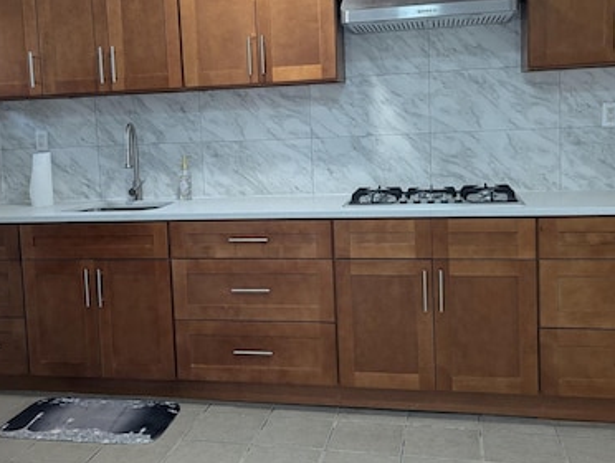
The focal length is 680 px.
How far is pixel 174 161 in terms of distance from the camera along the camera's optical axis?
11.7ft

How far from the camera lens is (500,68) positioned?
320cm

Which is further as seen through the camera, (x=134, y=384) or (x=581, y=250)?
(x=134, y=384)

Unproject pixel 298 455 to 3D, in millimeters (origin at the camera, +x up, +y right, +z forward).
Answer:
(-852, -38, 2685)

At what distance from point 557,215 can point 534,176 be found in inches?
22.9

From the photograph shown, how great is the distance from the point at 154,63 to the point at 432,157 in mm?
1410

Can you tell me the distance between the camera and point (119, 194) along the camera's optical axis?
366cm

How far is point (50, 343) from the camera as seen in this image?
10.6 ft

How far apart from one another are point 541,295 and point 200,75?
177 centimetres

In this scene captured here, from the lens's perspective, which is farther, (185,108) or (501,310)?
(185,108)

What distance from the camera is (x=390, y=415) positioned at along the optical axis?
301 cm

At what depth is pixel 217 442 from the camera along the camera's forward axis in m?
2.80

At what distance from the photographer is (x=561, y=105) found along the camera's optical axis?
320 centimetres

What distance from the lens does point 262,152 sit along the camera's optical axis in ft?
11.4

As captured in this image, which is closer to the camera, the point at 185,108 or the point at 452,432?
the point at 452,432

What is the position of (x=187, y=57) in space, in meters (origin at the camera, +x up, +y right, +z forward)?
(0.82, -0.56, 3.13)

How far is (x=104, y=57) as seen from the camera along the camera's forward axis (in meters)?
3.19

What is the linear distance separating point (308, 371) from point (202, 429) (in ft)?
1.67

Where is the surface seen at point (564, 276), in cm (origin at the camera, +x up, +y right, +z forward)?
(-17, 101, 277)

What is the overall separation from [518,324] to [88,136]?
2.36m

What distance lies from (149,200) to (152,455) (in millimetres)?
1390
